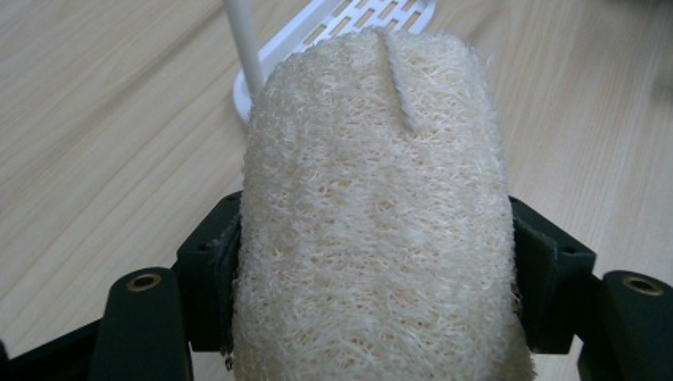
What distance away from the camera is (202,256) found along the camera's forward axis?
0.065m

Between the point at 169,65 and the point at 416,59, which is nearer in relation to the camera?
the point at 416,59

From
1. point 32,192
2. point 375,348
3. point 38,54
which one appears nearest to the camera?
point 375,348

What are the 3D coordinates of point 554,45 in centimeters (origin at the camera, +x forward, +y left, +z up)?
(23.2, -14.8, 9.9)

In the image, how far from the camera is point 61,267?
6.27 inches

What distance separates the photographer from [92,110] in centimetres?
19.7

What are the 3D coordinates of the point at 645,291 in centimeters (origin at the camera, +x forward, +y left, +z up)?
(6.2, -5.6, -1.8)

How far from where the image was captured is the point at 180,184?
17.8 centimetres

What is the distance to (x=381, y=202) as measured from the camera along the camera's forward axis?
0.174ft

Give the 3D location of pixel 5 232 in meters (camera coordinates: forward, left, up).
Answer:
(0.166, 0.160, -0.020)

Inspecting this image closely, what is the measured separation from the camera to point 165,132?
0.192 m

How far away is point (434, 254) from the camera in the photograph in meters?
0.051

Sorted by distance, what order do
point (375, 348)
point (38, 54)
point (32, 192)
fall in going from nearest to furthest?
1. point (375, 348)
2. point (32, 192)
3. point (38, 54)

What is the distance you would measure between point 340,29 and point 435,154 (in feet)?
0.648

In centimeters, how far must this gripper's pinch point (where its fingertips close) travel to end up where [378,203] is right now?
6.1

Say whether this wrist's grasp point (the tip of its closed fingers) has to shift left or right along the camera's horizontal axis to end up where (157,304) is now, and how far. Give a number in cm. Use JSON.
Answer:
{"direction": "left", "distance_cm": 4.0}

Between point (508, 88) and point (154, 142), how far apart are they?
0.699 feet

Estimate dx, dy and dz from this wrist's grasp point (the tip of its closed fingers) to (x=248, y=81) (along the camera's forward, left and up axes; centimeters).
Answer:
(3.4, 4.7, 5.4)

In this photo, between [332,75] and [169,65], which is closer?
[332,75]

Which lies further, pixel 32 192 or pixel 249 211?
pixel 32 192

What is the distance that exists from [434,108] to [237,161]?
5.71 inches

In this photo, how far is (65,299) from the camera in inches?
6.05

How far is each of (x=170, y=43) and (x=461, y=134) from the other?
0.226 metres

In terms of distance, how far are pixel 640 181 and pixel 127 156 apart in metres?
0.281

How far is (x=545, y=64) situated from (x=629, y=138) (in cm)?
6.7

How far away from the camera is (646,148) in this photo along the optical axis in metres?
0.198

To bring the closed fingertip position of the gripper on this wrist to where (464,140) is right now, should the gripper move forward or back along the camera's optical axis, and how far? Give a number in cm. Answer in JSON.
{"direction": "back", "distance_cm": 5.5}
